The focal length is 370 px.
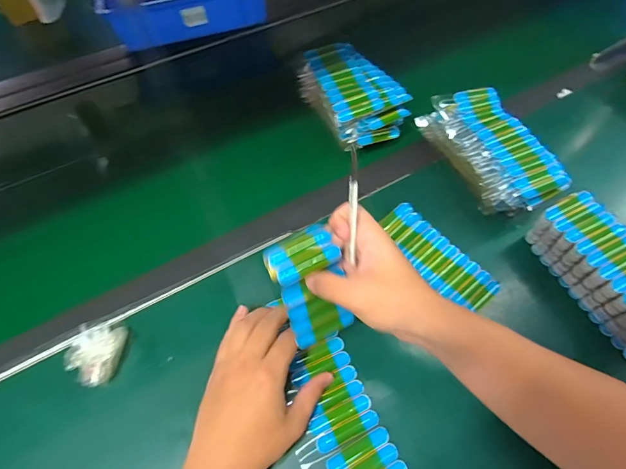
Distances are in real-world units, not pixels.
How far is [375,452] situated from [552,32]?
141.8 centimetres

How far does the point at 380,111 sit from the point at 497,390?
351 millimetres

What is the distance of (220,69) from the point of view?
835mm

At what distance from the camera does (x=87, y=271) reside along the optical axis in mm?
659

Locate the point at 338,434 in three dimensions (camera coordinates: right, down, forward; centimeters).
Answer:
(2.4, 18.9, 34.7)

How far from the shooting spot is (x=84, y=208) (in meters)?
0.678

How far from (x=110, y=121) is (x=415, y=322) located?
0.753 meters

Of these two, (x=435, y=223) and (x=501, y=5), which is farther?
(x=501, y=5)

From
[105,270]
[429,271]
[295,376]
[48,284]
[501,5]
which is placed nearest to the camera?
[295,376]

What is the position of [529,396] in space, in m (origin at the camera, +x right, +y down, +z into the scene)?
(0.165, 0.123, 0.277)

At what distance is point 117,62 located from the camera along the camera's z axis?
744mm

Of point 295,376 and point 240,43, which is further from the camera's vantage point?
point 240,43

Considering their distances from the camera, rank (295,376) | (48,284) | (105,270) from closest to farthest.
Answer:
(295,376) → (48,284) → (105,270)

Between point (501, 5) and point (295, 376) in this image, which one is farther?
point (501, 5)

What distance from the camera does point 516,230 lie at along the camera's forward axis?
467 millimetres

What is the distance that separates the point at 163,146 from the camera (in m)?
0.835

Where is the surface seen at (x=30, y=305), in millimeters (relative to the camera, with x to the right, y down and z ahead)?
(-444, 112, 592)

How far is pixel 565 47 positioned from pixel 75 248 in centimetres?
150.1

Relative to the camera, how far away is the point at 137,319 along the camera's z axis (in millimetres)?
408

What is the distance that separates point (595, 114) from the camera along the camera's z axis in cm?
58.9

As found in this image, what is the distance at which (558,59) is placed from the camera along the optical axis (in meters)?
1.257

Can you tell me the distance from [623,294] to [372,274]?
271 millimetres

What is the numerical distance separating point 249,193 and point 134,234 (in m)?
0.249
